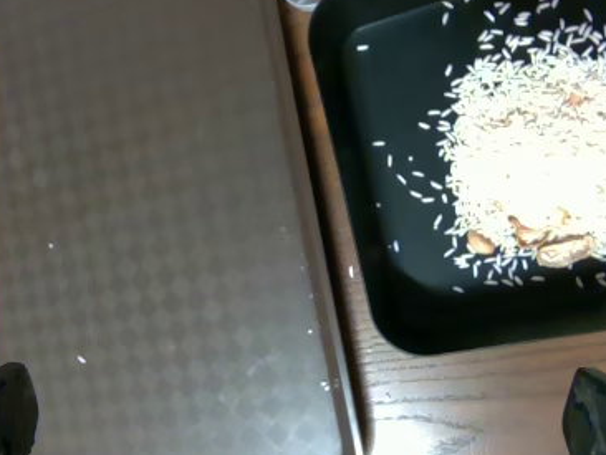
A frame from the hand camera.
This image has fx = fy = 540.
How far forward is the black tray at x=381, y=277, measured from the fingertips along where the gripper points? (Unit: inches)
7.3

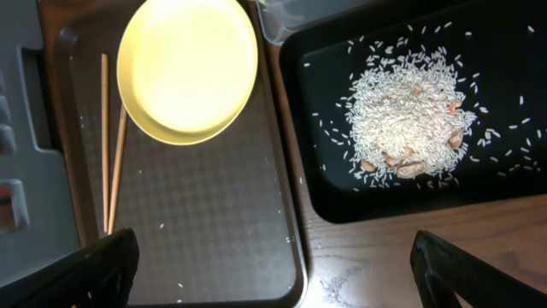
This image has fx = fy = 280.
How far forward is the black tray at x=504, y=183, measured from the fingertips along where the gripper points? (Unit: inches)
5.8

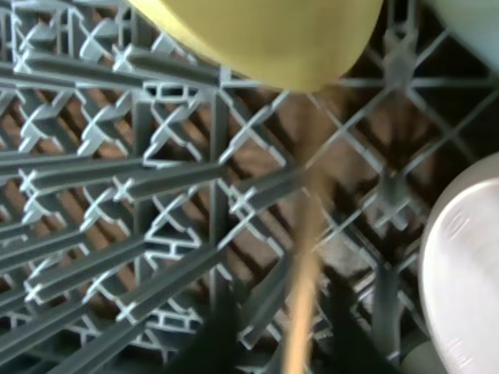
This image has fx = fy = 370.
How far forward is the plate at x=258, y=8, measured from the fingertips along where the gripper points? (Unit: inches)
1.3

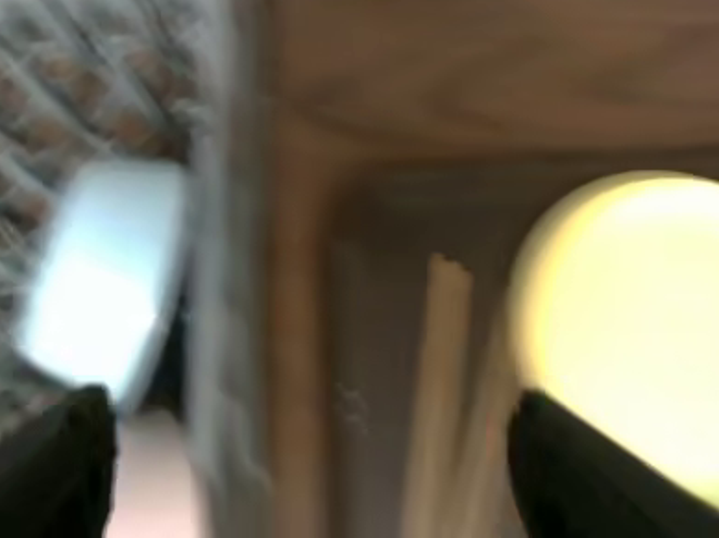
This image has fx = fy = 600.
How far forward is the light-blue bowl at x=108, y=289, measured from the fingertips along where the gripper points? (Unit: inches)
5.1

